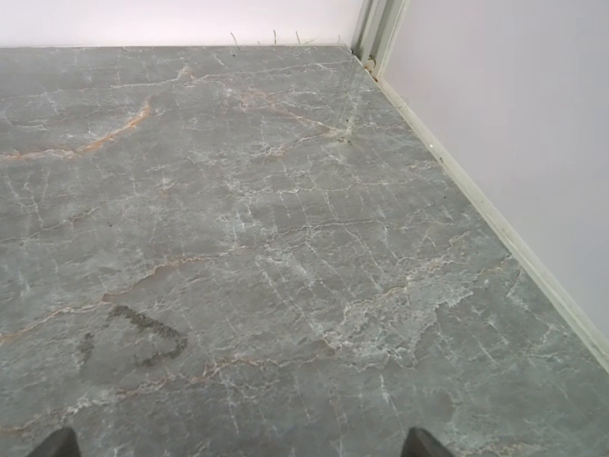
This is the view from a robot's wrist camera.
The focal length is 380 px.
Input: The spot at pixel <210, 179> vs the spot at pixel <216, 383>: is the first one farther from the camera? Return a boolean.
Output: True
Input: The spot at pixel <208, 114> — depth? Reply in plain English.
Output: In this image, the depth of the spot at pixel <208, 114> is roughly 29.9 cm.
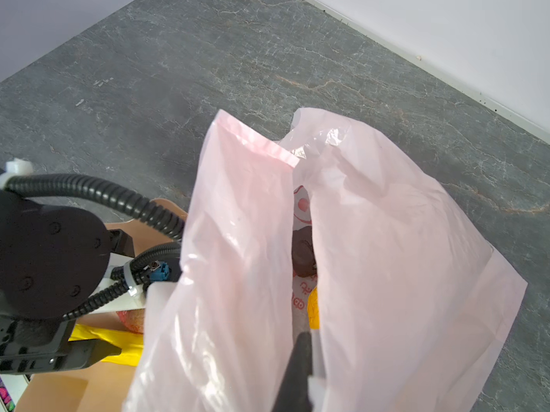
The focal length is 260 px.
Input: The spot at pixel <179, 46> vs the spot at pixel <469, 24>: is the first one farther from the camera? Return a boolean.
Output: True
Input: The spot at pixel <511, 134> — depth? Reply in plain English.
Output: In this image, the depth of the spot at pixel <511, 134> is roughly 38.6 cm.
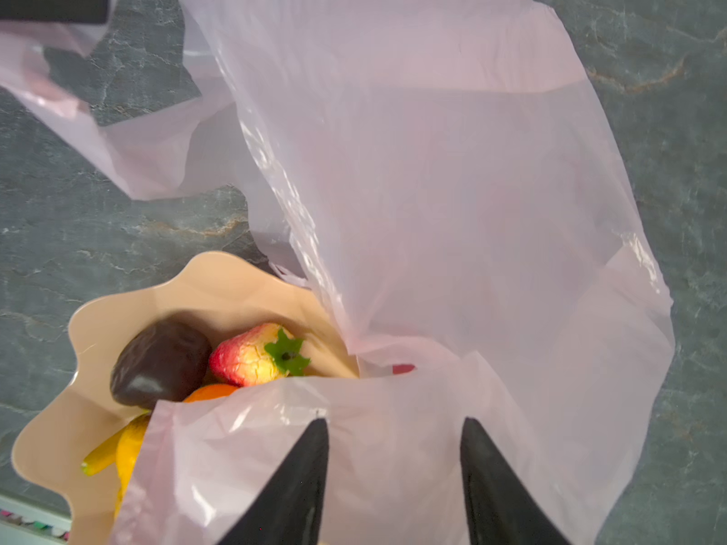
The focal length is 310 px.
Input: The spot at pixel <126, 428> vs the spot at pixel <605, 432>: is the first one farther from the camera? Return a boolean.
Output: False
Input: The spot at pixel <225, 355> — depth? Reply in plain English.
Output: In this image, the depth of the spot at pixel <225, 355> is roughly 23.8 cm.
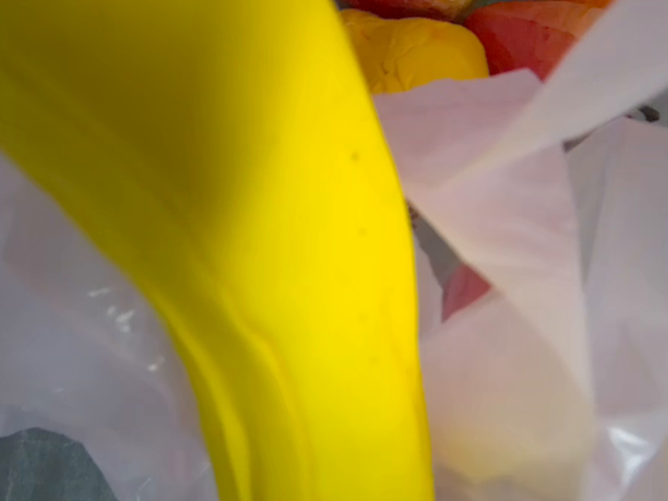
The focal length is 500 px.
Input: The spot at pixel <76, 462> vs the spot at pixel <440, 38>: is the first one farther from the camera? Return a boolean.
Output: True
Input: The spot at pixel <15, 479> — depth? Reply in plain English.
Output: In this image, the depth of the spot at pixel <15, 479> is roughly 27.1 cm.
